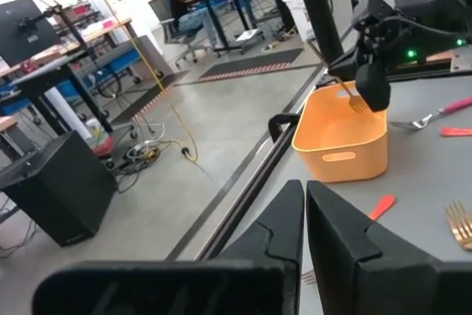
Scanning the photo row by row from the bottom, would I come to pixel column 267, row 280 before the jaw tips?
yes
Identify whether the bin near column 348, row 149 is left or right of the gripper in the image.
right
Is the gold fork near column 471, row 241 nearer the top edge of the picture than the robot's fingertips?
no
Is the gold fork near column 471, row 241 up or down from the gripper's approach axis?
down
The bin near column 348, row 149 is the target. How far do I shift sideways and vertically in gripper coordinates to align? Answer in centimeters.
right by 9.0, down by 11.3
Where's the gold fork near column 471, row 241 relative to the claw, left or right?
right
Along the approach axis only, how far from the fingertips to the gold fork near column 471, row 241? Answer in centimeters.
20.0
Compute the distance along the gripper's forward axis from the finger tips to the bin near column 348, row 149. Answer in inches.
12.5
